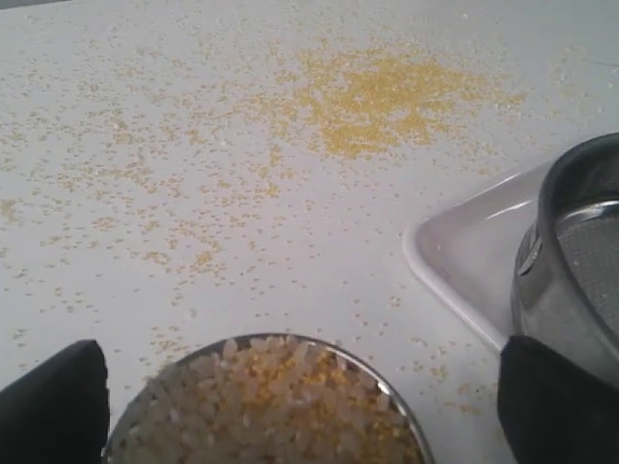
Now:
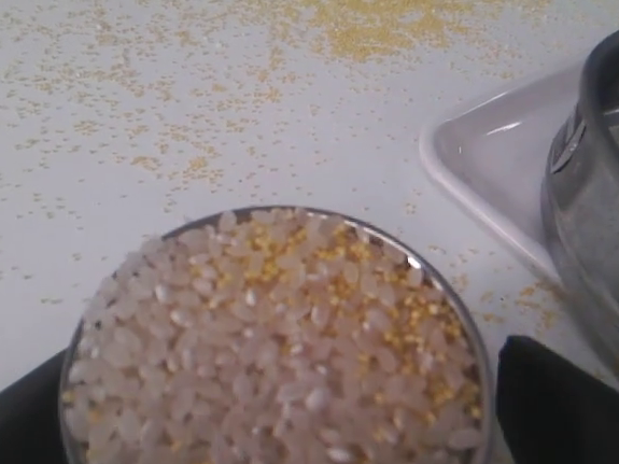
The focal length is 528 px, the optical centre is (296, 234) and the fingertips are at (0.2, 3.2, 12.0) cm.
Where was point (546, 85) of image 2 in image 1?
[518, 184]
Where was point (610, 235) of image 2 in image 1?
[564, 342]
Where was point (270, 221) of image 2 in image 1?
[265, 348]
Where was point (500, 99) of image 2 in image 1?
[476, 198]
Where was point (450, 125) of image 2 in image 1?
[430, 223]
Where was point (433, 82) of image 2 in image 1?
[416, 178]
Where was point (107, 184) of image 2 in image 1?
[121, 279]
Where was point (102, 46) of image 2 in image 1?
[119, 145]
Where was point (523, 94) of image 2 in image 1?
[497, 192]
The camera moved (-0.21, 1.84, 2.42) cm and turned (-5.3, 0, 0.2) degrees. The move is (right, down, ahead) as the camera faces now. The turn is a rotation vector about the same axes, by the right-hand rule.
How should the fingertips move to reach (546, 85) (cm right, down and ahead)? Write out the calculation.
In image 1: (518, 184)
Lens distortion: small
With the camera's turn undone = (518, 184) rotated by (5.3, 0, -0.2) degrees = (521, 133)
Disparity in y = 133 - 85 = 48 px
Pixels from centre = 133 - 234 = -101 px
Depth = (focal length * move down - pixels from centre * move ahead) / disparity = (528 * 1.84 - (-101) * 2.42) / 48 = (971.52 - (-244.42)) / 48 = 1215.94 / 48 = 25.3 cm
Right of the camera = (x - centre x) * depth / focal length = (546 - 296) * 25.3 / 528 = 12.0 cm
Down from the camera = (y - centre y) * depth / focal length = (85 - 234) * 25.3 / 528 = -7.1 cm
Offset = (right, down, depth) - fingertips = (12.0, -7.1, 25.3) - (0.2, 3.2, 12.0) = (11.8, -10.3, 13.3) cm
If I closed now, would that point be between the fingertips? no
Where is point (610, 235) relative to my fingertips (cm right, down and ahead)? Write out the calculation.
In image 1: (564, 342)
Lens distortion: small
With the camera's turn undone = (564, 342) rotated by (5.3, 0, -0.2) degrees = (560, 291)
Disparity in y = 291 - 235 = 56 px
Pixels from centre = 291 - 234 = 57 px
Depth = (focal length * move down - pixels from centre * move ahead) / disparity = (528 * 1.84 - 57 * 2.42) / 56 = (971.52 - 137.94) / 56 = 833.58 / 56 = 14.9 cm
Right of the camera = (x - centre x) * depth / focal length = (610 - 296) * 14.9 / 528 = 8.9 cm
Down from the camera = (y - centre y) * depth / focal length = (235 - 234) * 14.9 / 528 = 0.0 cm
Offset = (right, down, depth) - fingertips = (8.9, 0.0, 14.9) - (0.2, 3.2, 12.0) = (8.7, -3.2, 2.9) cm
If I closed now, would that point be between the fingertips? no
